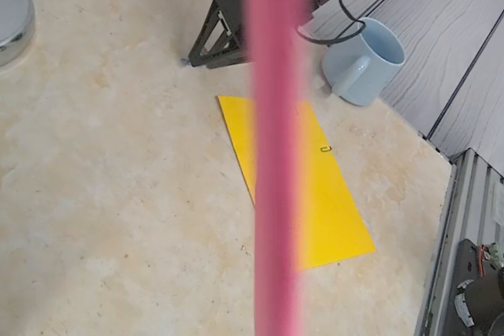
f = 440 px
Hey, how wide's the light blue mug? 8.7 centimetres
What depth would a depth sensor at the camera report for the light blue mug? 61.0 centimetres
